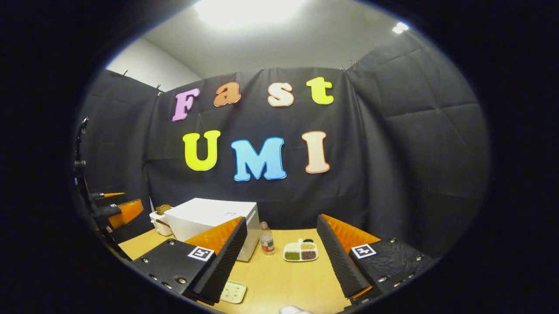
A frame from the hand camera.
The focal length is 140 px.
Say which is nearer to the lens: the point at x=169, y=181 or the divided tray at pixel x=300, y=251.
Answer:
The divided tray at pixel x=300, y=251 is nearer the lens.
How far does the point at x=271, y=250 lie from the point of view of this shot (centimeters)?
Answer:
I'd say 51.2 centimetres.
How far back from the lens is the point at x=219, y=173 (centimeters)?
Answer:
90.0 centimetres, roughly.
